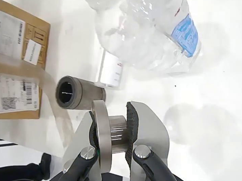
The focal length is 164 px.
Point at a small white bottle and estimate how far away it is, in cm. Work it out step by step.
Pixel: (109, 72)
Opposite edges: (98, 66), (122, 68)
Span in pixels = √((122 − 98)² + (68 − 66)²) = 24 px
Actual span ≈ 4.0 cm
Depth = focal length × actual span ÷ span in pixels = 164 × 4.0 ÷ 24 = 27.3 cm
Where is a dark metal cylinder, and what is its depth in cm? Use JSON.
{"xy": [77, 93], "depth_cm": 24.1}
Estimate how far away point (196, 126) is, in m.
0.21
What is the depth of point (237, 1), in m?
0.19
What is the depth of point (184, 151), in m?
0.22
